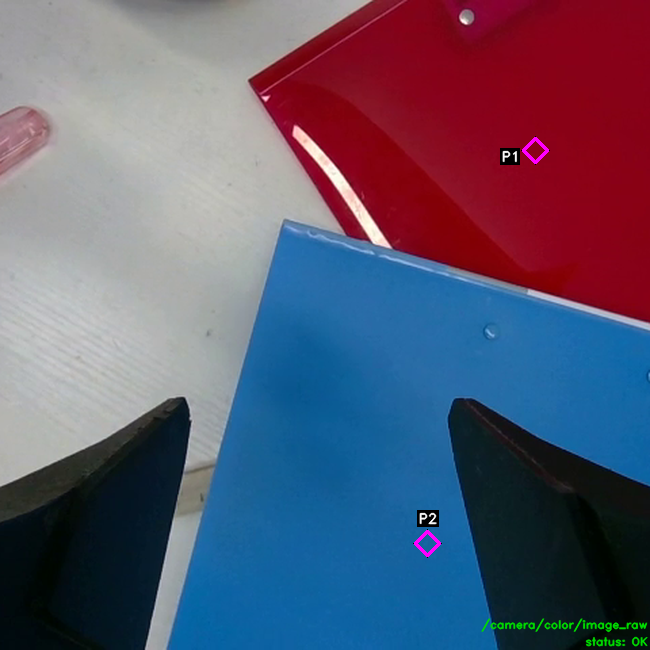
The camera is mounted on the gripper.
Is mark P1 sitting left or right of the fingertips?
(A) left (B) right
(B)

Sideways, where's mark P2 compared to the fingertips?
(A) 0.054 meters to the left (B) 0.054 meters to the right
(B)

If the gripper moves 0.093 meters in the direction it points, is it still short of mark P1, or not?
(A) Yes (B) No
(A)

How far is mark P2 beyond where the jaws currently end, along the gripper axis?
0.016 meters

